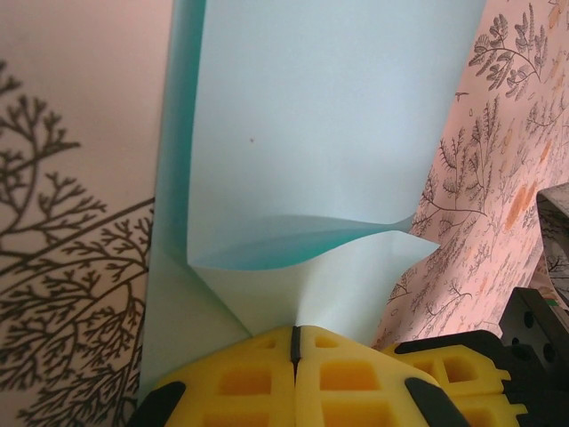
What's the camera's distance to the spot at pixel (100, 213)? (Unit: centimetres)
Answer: 4.9
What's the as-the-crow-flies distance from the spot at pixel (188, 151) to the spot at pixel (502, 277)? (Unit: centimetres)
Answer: 37.2
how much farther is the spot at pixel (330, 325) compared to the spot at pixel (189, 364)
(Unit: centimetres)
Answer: 3.8
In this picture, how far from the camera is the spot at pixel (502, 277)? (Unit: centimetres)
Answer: 34.0
